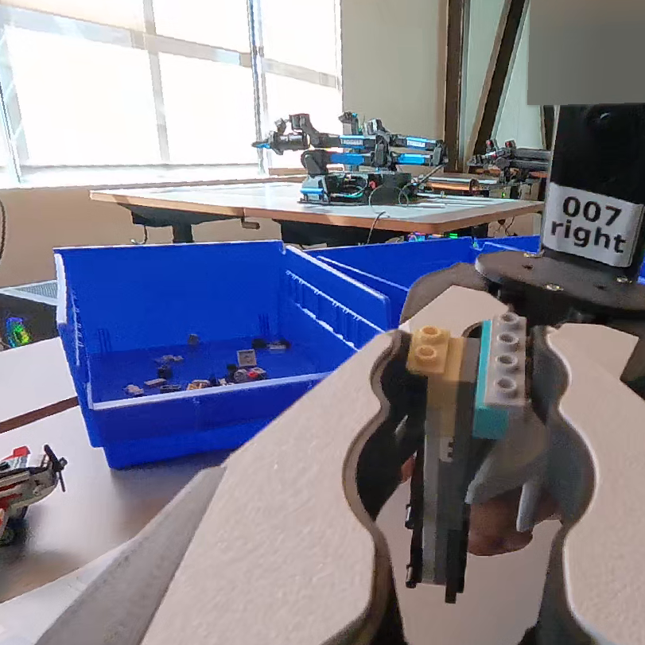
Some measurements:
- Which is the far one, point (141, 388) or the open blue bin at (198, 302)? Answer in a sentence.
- Of point (141, 388) and the open blue bin at (198, 302), the camera is farther from the open blue bin at (198, 302).
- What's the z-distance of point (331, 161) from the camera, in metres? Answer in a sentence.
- The distance between the lens and point (331, 161) is 2.617 m.
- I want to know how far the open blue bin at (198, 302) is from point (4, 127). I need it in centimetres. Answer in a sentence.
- Going straight from the open blue bin at (198, 302) to point (4, 127) covers 267.6 cm.
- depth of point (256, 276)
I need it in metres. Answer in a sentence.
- Point (256, 276) has a depth from the camera of 0.727 m.
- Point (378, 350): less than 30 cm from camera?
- Yes.
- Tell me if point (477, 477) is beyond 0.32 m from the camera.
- No.
